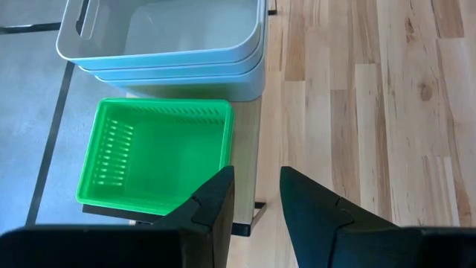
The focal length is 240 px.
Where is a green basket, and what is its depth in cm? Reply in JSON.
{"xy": [159, 148], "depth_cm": 31.0}
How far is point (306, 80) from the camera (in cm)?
45.5
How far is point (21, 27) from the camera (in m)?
1.91
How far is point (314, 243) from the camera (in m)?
0.07
